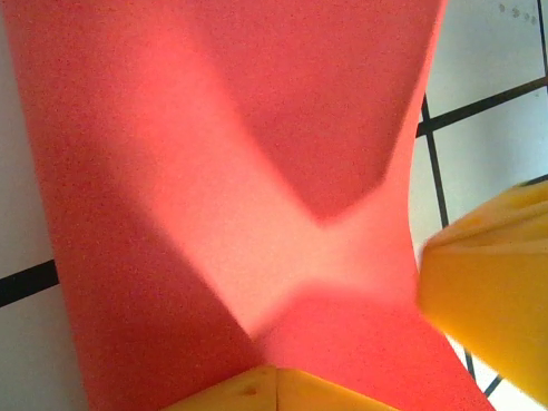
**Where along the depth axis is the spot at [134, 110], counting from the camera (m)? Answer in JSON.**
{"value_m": 0.07}

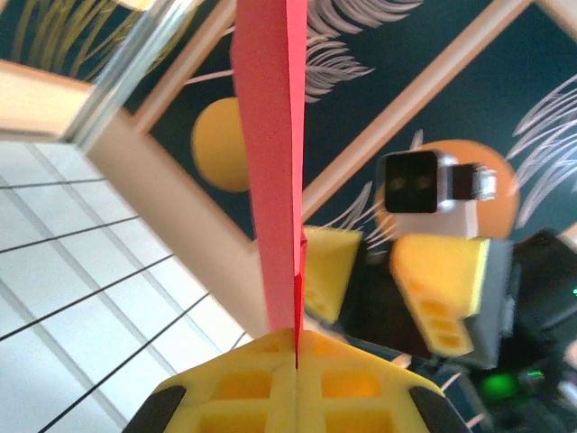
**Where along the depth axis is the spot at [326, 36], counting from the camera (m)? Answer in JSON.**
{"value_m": 0.62}

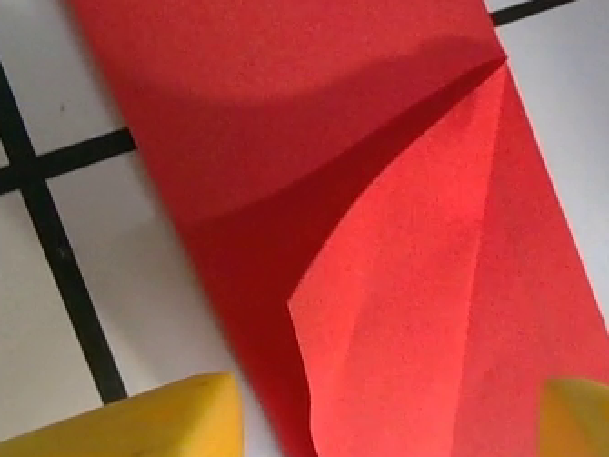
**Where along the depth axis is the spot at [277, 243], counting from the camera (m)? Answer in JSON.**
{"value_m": 0.14}

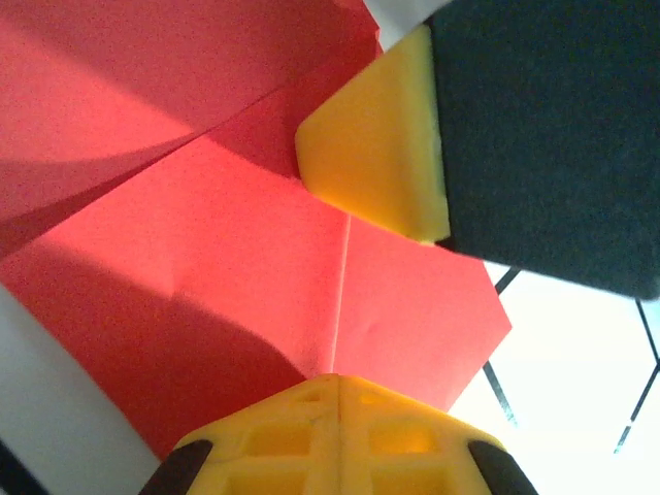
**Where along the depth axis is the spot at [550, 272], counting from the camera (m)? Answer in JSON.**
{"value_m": 0.06}

